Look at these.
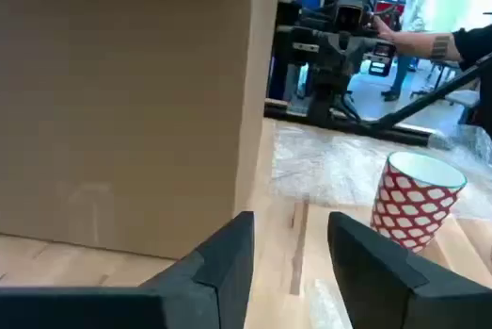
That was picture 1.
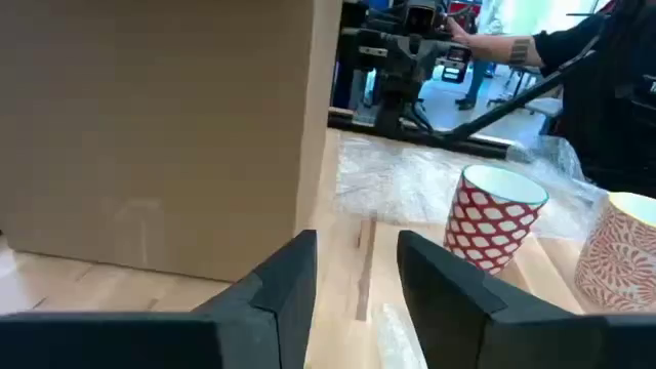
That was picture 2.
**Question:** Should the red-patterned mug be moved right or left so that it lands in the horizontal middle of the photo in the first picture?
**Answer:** Left.

